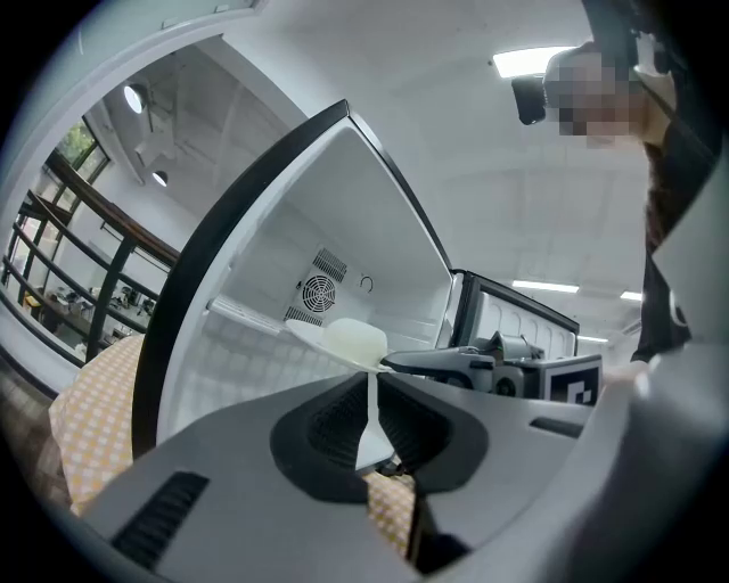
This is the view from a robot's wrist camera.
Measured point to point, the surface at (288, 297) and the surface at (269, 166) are 26 cm apart.
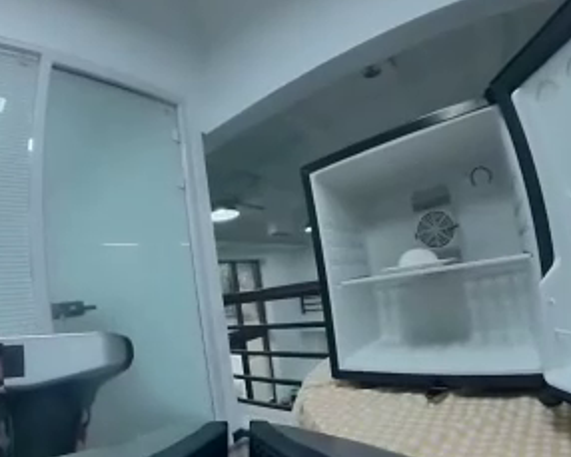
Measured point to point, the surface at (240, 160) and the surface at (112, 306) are 270 cm apart.
